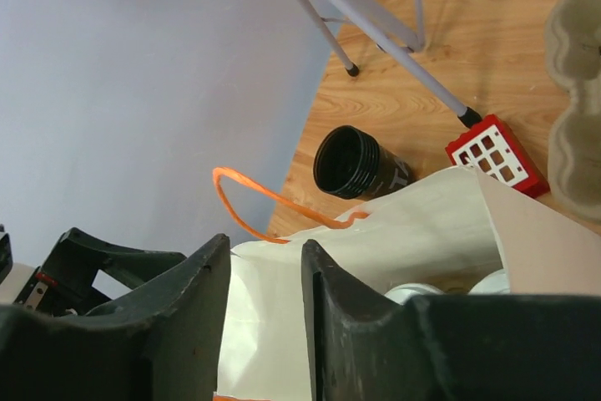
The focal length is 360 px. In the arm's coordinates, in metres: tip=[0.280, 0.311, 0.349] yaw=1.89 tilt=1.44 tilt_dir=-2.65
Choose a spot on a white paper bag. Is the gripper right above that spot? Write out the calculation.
White paper bag: pixel (456, 225)
Spot straight below the gripper: (570, 316)
Offset right in the image ≈ 0.013 m, ignoring height (the point only appears left of the landing spot because of the viewpoint)
Offset up in the image ≈ 0.037 m
Image right, in the arm's axes = (cos(yaw), sin(yaw)) = (cos(1.89), sin(1.89)) = (-0.314, 0.949)
Image up, in the arm's axes = (-sin(yaw), cos(yaw)) = (-0.949, -0.314)
Move = offset right × image right + offset up × image up = 0.013 × (-0.314, 0.949) + 0.037 × (-0.949, -0.314) = (-0.039, 0.001) m
Target = tip + move = (0.280, 0.311) + (-0.039, 0.001) = (0.241, 0.312) m
Length of the move = √((-0.039)² + 0.001²) = 0.039 m
Lined up (within 0.02 m)? 0.039 ≥ 0.02, so no
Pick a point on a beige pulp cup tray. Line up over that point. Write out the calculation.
Beige pulp cup tray: pixel (591, 25)
Spot straight below the gripper: (570, 316)
Offset right in the image ≈ 0.108 m
Offset up in the image ≈ 0.232 m
Image right, in the arm's axes = (cos(yaw), sin(yaw)) = (cos(1.89), sin(1.89)) = (-0.314, 0.949)
Image up, in the arm's axes = (-sin(yaw), cos(yaw)) = (-0.949, -0.314)
Move = offset right × image right + offset up × image up = 0.108 × (-0.314, 0.949) + 0.232 × (-0.949, -0.314) = (-0.254, 0.030) m
Target = tip + move = (0.280, 0.311) + (-0.254, 0.030) = (0.026, 0.341) m
Length of the move = √((-0.254)² + 0.030²) = 0.256 m
Lined up before the move (within 0.02 m)? 0.256 ≥ 0.02, so no
